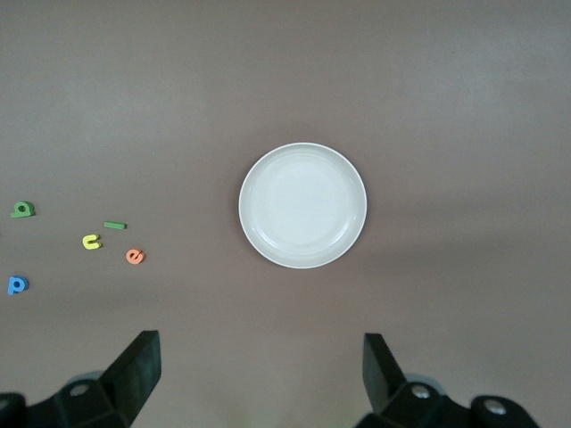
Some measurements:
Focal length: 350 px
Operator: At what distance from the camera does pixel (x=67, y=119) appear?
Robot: roughly 20.6 in
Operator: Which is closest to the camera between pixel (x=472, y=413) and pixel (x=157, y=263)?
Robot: pixel (x=472, y=413)
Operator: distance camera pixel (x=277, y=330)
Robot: roughly 23.7 in
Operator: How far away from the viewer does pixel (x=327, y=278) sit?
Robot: roughly 23.0 in
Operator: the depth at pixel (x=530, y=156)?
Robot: roughly 21.5 in
